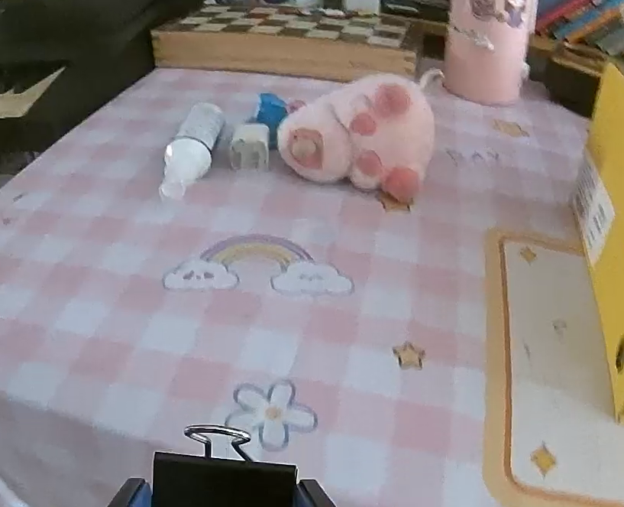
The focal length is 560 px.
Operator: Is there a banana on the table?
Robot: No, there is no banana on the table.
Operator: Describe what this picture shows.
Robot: A table with a pink and white checked cover holds a pink plush toy, a white bottle, a small pale block-like item, a blue item, a pink cylindrical container, a wooden chessboard and a yellow box, with a black binder clip at the near edge.
Operator: How much extra distance from the camera does pixel column 151, row 75 have compared with the black binder clip seen at column 224, row 489? Report lengths in cm.
Robot: by 47.3 cm
Operator: How far into the scene is pixel column 118, row 449, counting from the camera? Report lengths in cm.
Robot: Pixel column 118, row 449 sits about 24.2 cm away.
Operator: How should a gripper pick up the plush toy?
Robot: Close gently around the middle of its soft body and lift it without squeezing hard.
